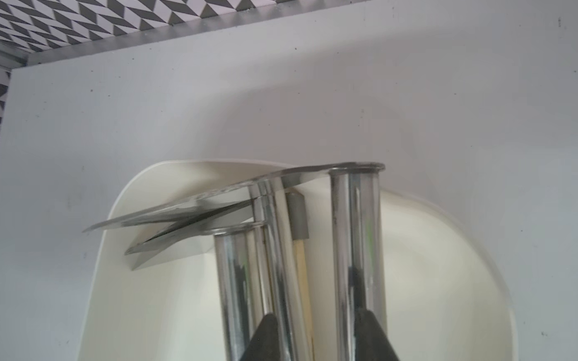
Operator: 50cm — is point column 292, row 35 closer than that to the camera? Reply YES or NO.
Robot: YES
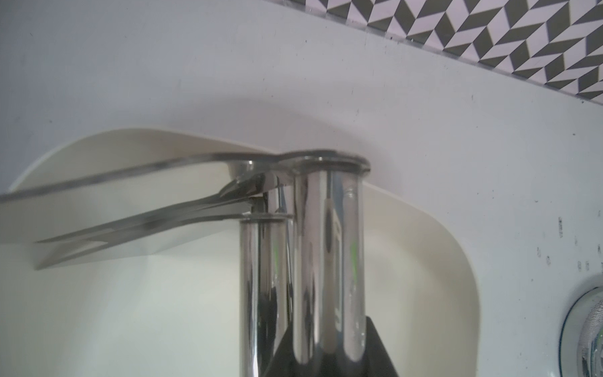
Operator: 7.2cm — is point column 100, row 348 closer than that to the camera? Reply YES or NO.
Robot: NO
